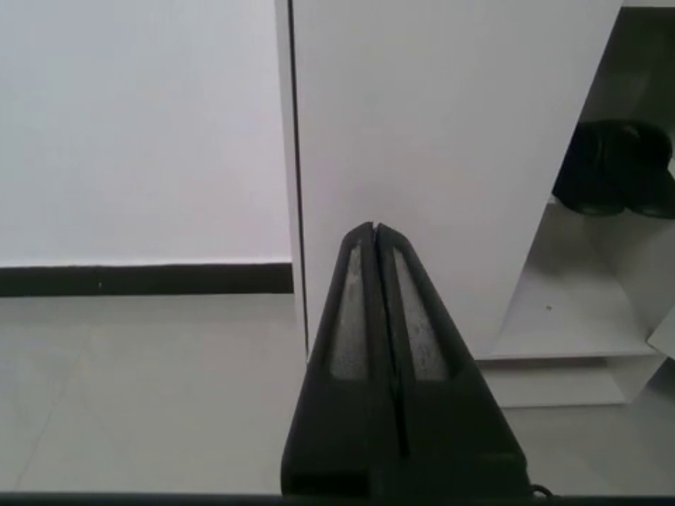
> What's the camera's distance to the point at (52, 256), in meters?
0.664
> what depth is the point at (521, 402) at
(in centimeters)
60.8
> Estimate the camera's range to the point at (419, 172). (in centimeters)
36.0
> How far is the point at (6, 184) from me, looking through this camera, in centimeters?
59.7
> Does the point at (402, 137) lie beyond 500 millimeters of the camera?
no
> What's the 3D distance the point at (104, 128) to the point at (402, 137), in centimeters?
40.7
